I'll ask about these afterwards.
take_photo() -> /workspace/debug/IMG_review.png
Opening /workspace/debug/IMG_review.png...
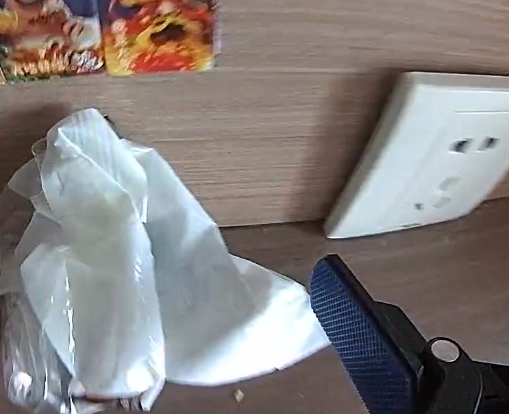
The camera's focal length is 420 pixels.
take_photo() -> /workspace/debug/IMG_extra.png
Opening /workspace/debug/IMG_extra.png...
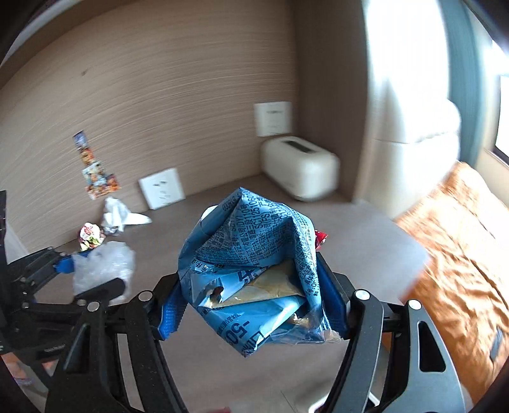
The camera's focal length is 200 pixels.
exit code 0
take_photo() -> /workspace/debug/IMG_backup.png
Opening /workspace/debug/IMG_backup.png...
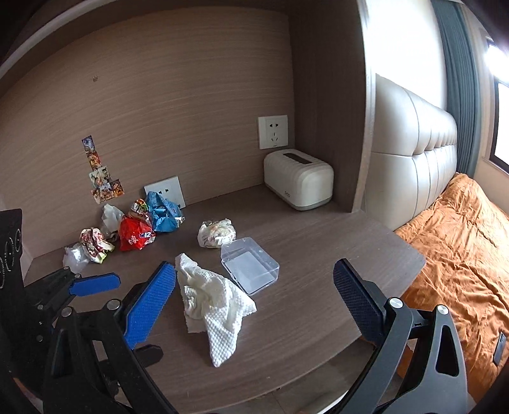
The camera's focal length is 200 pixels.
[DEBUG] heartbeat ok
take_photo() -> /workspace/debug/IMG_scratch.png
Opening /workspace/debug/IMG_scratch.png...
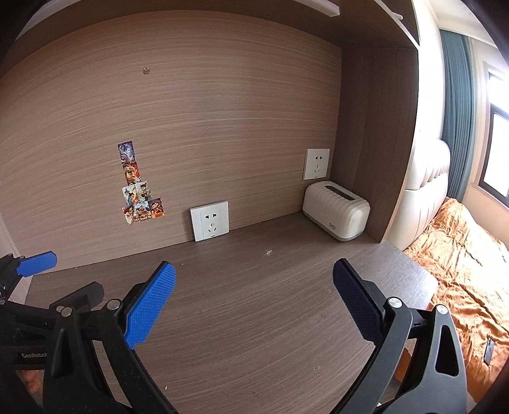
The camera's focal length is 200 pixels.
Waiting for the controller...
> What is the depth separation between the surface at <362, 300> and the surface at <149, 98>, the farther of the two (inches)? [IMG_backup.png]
Relative to the camera, the surface at <149, 98> is deeper than the surface at <362, 300> by 9.6 inches.
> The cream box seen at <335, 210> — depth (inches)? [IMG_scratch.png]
The distance from the camera to the cream box seen at <335, 210> is 17.0 inches.
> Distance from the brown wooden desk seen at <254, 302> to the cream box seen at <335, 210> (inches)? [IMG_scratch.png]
As the crow flies, the cream box seen at <335, 210> to the brown wooden desk seen at <254, 302> is 10.9 inches.
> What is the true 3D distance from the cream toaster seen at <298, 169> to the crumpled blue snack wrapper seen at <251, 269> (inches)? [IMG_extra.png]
The distance from the cream toaster seen at <298, 169> to the crumpled blue snack wrapper seen at <251, 269> is 12.2 inches.
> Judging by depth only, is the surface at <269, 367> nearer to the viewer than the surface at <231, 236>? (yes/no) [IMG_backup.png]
Yes
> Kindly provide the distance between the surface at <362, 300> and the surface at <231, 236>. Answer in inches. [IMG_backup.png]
Taking depth into account, the surface at <362, 300> and the surface at <231, 236> are 10.8 inches apart.
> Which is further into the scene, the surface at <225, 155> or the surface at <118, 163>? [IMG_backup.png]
Between the surface at <225, 155> and the surface at <118, 163>, the one lying at greater depth is the surface at <225, 155>.
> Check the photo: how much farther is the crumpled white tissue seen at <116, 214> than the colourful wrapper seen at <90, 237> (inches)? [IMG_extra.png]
The crumpled white tissue seen at <116, 214> is more remote from the camera than the colourful wrapper seen at <90, 237> by 2.6 inches.
